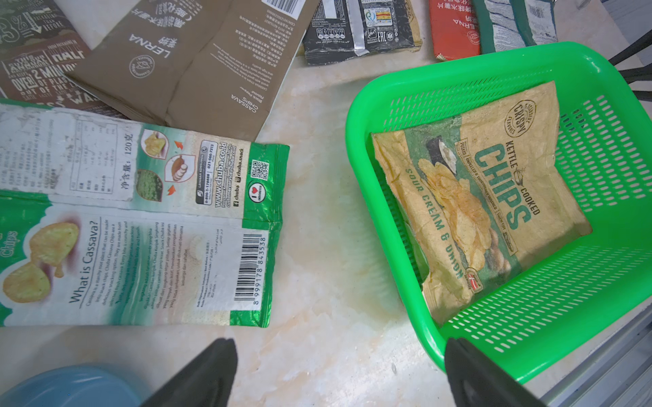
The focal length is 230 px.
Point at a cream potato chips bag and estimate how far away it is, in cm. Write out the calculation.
Pixel: (481, 191)
Opposite edges: (463, 113), (511, 277)
Span in pixels = √((511 − 463)² + (277 − 113)²) = 171 px
Actual span ≈ 19.5 cm
Distance from the camera = focal length × actual span ÷ span in pixels = 230 × 19.5 ÷ 171 = 26.2 cm
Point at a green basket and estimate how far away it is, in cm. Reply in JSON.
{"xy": [530, 323], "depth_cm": 21.0}
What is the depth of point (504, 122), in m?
0.300
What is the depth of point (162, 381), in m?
0.203
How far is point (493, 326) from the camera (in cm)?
21.7
